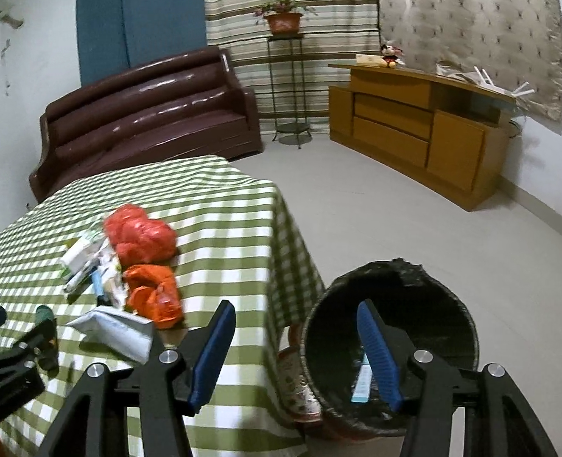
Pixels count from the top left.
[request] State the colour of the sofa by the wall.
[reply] The sofa is dark maroon.
[request] The bin located at (458, 306) closer than 20 cm to the lens? Return a boolean.
[reply] false
[request] How long would a straight line from the spot at (432, 198) to the bin located at (458, 306) be, in centimetres? Tell me briefly.
[reply] It's about 127.3 cm.
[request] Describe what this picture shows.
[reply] Robot grippers reach over a checked tablecloth with crumpled items on it and a black container beside it, in a room with a sofa, a plant stand and a wooden cabinet.
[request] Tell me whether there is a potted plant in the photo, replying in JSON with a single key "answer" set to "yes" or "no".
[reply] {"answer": "yes"}
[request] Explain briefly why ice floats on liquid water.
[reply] Ice floats because water expands as it freezes, making ice less dense than liquid water.
